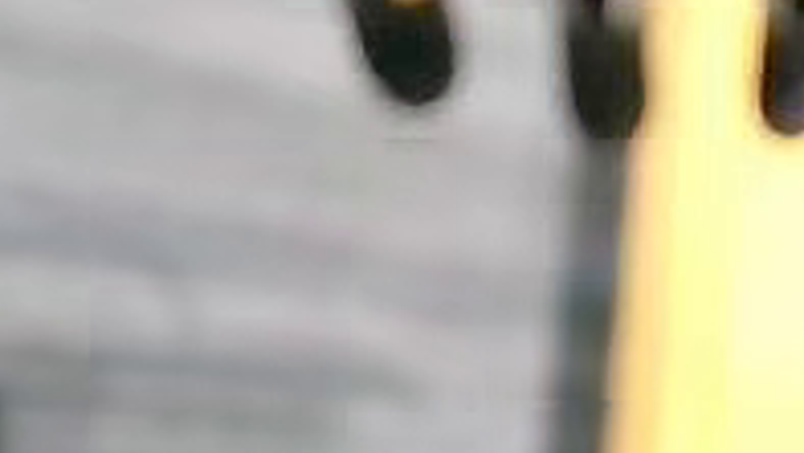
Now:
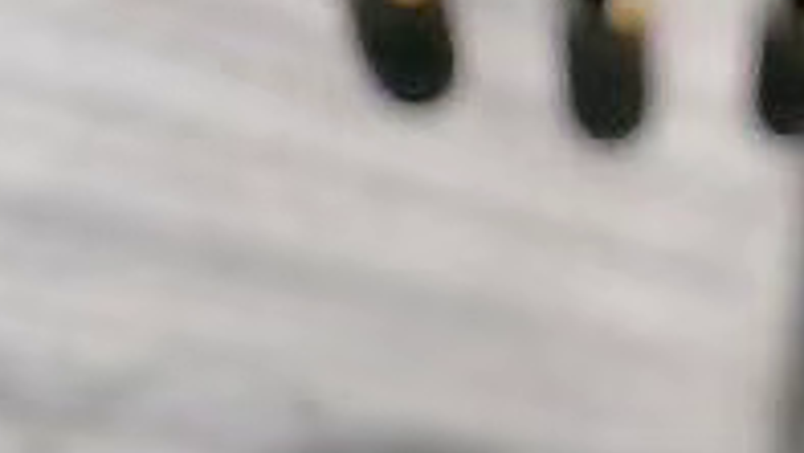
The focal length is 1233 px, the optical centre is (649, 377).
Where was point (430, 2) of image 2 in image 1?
on the gripper
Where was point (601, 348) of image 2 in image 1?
[370, 130]
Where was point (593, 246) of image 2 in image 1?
hidden
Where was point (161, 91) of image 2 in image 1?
out of view
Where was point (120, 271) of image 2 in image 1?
out of view
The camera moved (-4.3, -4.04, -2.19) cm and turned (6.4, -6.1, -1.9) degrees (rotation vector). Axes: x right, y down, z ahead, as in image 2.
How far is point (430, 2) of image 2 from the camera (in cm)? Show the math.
Match in image 1: it moves with the camera, so can't triangulate
Depth by eye ≈ 16.6 cm
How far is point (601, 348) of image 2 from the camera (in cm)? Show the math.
Match in image 1: (370, 130)
Lens distortion: small
Without the rotation = (370, 130) rotated by (-6.4, 6.1, 1.9) degrees = (514, 267)
Parallax in x = 514 - 601 = -87 px
Pixels from centre = 514 - 649 = -135 px
Depth = (focal length × move right - pixels from centre × move ahead) / parallax = (1233 × (-4.3) - (-135) × (-2.19)) / (-87) = (-5301.9 - 295.65) / (-87) = -5597.55 / (-87) = 64.3 cm
